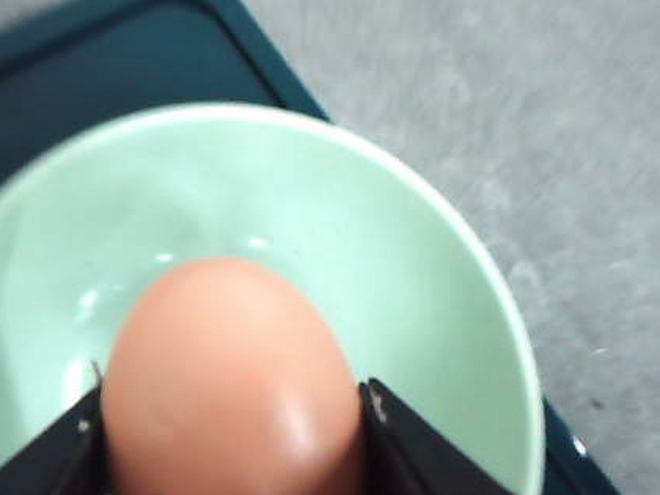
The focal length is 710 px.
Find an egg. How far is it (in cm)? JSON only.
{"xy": [231, 414], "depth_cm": 9.5}
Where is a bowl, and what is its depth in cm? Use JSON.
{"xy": [29, 296], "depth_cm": 17.6}
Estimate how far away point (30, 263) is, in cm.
17.4
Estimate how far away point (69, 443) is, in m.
0.102
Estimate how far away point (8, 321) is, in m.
0.172
